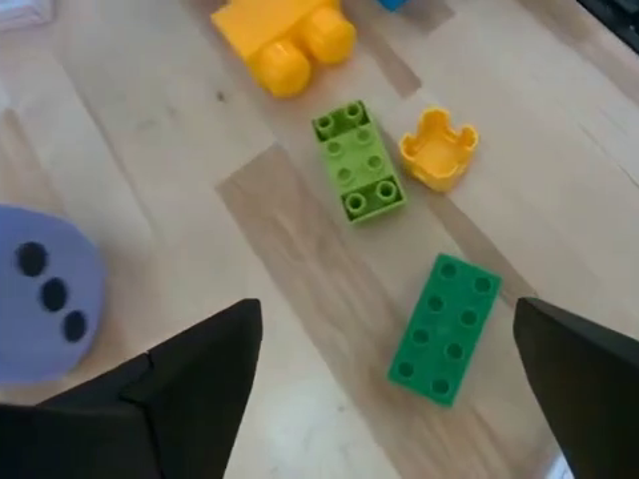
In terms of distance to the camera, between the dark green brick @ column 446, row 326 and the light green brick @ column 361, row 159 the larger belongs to the light green brick.
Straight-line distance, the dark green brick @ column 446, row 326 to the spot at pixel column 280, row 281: 92 mm.
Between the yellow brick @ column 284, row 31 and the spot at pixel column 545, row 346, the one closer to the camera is the spot at pixel column 545, row 346.
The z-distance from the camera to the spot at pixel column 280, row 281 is 235 mm.
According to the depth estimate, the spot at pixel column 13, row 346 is 200 mm from the camera.
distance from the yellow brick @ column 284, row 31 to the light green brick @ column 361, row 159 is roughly 85 mm
